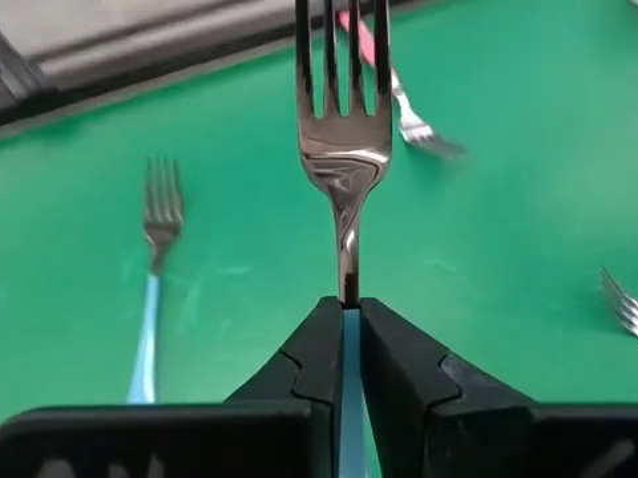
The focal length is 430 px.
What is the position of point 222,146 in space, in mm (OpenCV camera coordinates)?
(-68, -65, 303)

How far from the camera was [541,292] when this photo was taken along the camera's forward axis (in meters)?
0.271

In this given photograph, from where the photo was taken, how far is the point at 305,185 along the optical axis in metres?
0.294

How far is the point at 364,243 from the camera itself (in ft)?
0.903

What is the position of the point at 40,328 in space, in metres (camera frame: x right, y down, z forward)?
(-0.147, 0.047, 0.222)

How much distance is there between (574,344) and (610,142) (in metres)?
0.193

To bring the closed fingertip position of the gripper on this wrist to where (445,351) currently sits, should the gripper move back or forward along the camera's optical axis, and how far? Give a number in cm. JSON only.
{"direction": "back", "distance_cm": 3.4}

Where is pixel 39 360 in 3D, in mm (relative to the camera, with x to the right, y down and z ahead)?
(-142, 62, 214)

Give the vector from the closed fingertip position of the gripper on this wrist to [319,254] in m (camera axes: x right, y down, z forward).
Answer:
(-0.008, -0.011, 0.157)

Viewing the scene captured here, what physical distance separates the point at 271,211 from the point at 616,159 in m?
0.278

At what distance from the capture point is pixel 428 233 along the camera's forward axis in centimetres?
28.5

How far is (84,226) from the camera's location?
0.842 feet

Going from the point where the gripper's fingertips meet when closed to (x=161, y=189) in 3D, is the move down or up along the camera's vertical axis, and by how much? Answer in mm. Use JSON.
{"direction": "up", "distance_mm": 52}

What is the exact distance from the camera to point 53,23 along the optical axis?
13.95 inches

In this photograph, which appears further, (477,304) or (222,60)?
(222,60)

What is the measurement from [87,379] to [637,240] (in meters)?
0.358

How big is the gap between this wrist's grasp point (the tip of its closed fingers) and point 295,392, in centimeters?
5.0

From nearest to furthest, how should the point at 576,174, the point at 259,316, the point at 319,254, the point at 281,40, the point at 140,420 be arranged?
the point at 140,420
the point at 259,316
the point at 319,254
the point at 576,174
the point at 281,40

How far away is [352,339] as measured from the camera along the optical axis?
0.094 meters

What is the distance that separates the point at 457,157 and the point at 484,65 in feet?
0.399

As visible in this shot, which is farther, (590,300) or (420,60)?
(420,60)

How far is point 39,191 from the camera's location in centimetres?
26.6

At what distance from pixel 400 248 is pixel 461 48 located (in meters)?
0.232

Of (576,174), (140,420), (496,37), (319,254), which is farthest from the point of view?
(496,37)

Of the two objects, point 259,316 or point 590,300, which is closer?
point 259,316

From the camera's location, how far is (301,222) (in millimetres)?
278

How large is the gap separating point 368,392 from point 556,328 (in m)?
0.216
